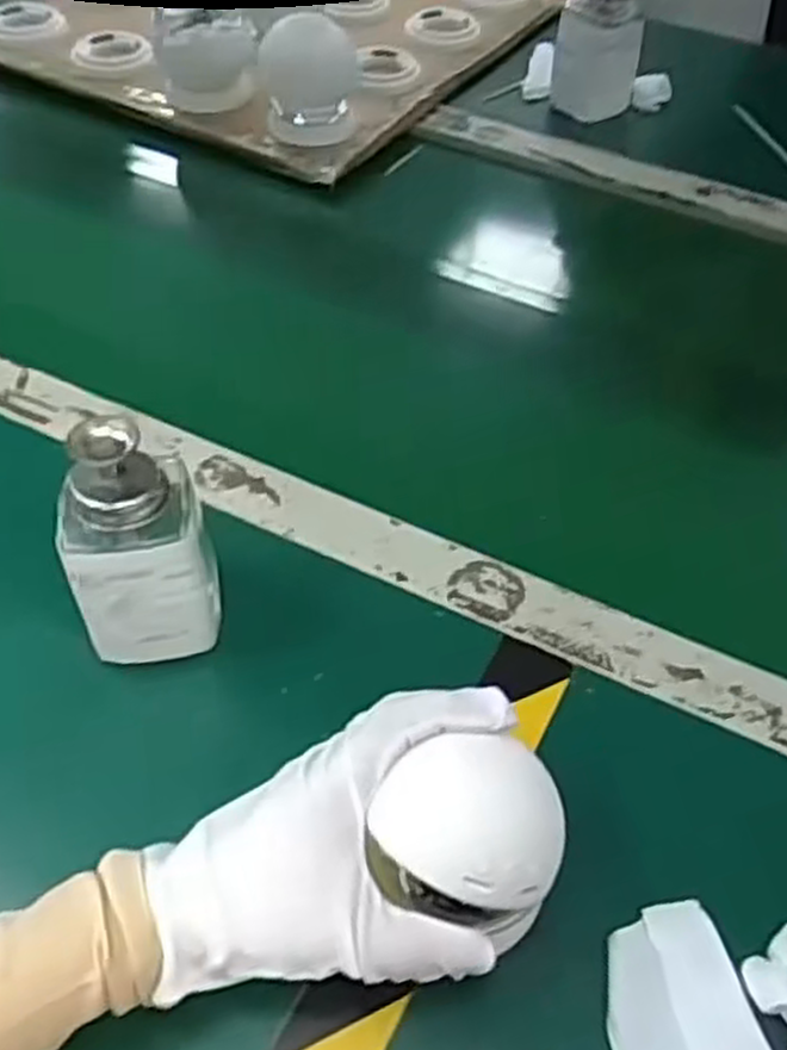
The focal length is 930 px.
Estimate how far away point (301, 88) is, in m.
0.707
